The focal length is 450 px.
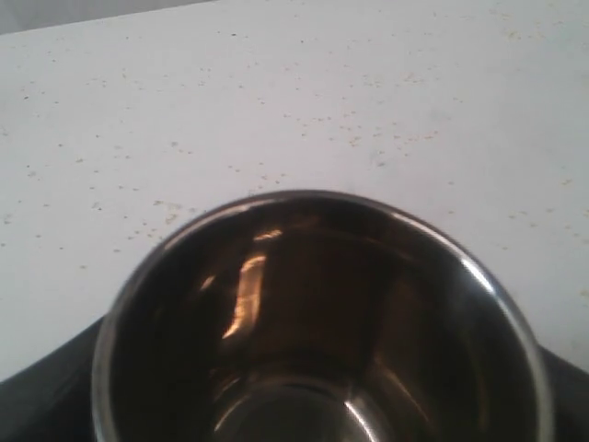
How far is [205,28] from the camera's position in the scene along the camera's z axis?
396 mm

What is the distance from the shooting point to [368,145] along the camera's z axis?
25.3 centimetres

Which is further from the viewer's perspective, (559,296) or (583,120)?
(583,120)

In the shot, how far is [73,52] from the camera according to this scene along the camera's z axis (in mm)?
405

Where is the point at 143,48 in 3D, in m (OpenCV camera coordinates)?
(-0.128, -0.130, 0.389)

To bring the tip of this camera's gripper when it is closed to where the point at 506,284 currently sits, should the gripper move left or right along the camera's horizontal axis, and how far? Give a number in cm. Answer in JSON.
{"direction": "right", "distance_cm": 8.3}

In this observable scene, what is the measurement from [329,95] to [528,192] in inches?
5.28

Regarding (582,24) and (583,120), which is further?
(582,24)

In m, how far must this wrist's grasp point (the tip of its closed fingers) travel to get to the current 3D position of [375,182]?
0.126

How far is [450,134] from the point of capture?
0.250 meters

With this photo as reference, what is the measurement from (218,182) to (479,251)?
13.5 centimetres

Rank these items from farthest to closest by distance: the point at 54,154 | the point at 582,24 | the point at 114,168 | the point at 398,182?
the point at 582,24
the point at 54,154
the point at 114,168
the point at 398,182

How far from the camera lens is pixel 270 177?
243mm

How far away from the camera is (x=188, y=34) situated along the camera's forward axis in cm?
39.3

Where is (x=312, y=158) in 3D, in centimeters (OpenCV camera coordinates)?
(1.1, -2.3, 25.0)

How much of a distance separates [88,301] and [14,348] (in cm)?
3.2

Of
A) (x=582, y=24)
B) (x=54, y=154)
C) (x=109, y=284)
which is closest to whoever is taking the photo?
(x=109, y=284)

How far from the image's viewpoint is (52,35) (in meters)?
0.440

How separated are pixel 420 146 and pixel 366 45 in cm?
12.0

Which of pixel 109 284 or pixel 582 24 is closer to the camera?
pixel 109 284

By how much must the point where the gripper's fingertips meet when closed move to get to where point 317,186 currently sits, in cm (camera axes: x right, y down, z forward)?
(1.1, -3.9, 11.4)

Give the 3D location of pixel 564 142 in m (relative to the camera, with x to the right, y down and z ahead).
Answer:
(0.139, -0.030, 0.234)

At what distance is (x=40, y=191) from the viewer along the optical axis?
0.863 feet

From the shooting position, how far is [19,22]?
0.495 metres

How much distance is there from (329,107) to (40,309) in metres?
0.190

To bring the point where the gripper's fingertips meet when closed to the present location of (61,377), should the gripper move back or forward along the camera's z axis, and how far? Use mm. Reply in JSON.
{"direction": "back", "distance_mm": 50}

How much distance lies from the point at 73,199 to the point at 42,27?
34.4 centimetres
